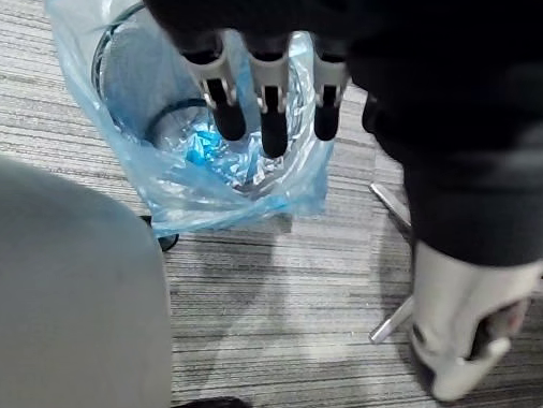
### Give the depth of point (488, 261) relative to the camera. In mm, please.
46 millimetres.

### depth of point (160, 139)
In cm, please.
54.1 centimetres.

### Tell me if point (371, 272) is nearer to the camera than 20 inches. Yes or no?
No.

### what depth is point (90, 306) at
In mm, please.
99 millimetres.

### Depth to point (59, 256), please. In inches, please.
3.6 inches.

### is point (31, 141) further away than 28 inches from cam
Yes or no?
No.

